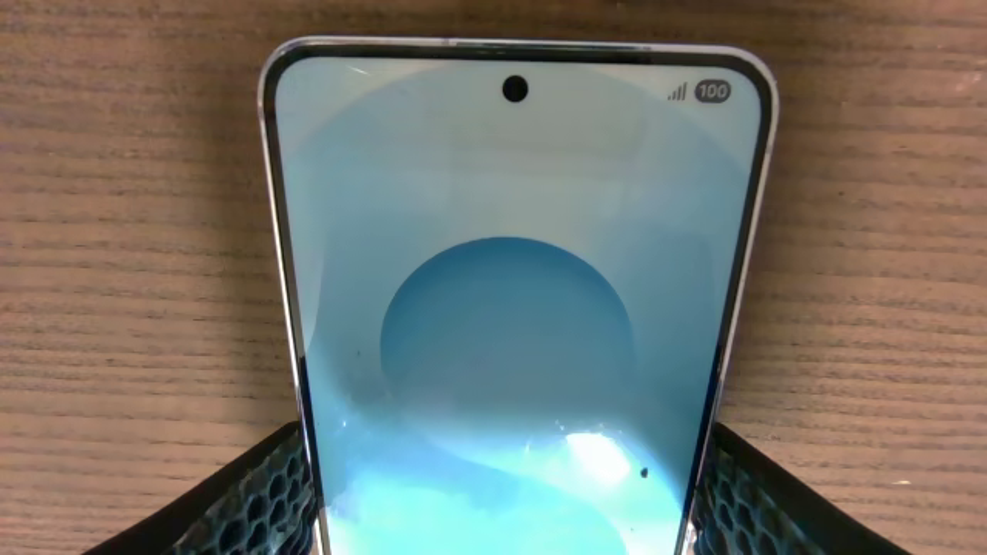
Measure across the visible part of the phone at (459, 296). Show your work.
Real size ≈ 7.0 cm
Edges: (284, 296), (739, 296)
Apparent size = 739 - 284 = 455 px
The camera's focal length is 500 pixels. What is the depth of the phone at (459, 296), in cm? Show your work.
Depth = focal length * real size / apparent size = 500 * 7.0 / 455 = 7.7 cm
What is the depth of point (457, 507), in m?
0.09
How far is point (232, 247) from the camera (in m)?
0.08
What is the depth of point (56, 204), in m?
0.08
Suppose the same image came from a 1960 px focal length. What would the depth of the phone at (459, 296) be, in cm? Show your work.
Depth = focal length * real size / apparent size = 1960 * 7.0 / 455 = 30.2 cm
